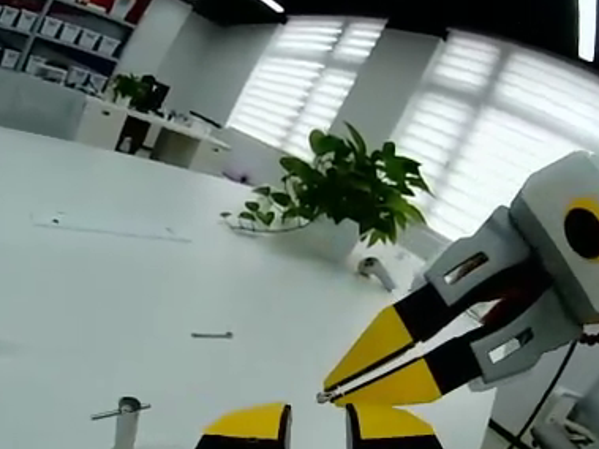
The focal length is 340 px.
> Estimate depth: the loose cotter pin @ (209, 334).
The loose cotter pin @ (209, 334) sits about 35.6 centimetres away.
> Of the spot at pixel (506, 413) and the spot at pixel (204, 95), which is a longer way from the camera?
The spot at pixel (204, 95).
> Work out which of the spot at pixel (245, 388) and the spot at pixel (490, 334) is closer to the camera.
The spot at pixel (490, 334), by the look of it.
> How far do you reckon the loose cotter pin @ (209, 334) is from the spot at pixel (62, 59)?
Around 527.2 centimetres.
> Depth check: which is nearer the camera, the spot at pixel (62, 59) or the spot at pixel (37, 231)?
The spot at pixel (37, 231), by the look of it.
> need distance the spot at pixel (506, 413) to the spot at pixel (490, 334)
About 243.9 centimetres apart.
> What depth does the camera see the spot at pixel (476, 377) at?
12.2 centimetres from the camera.
